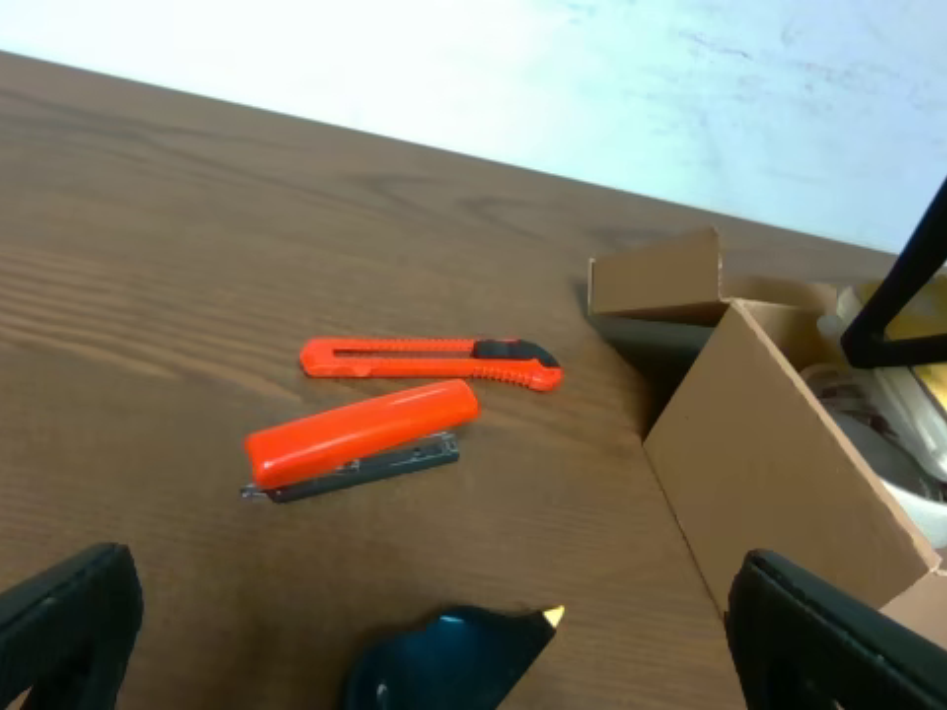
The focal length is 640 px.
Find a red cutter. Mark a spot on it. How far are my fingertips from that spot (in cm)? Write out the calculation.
Where the fingertips would meet: pixel (425, 583), depth ≈ 9.5 cm
Red cutter: pixel (511, 361), depth ≈ 36.3 cm
Forward = object depth − fingertip depth = 36.3 − 9.5 = 26.8 cm
Right of the fingertips ≈ 4.6 cm
Down from the fingertips ≈ -3.1 cm
Total distance = √(forward² + right² + down²) = √(26.8² + 4.6² + (-3.1)²) = 27.4 cm
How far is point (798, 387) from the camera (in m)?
0.248
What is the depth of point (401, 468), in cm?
29.6
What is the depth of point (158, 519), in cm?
25.6
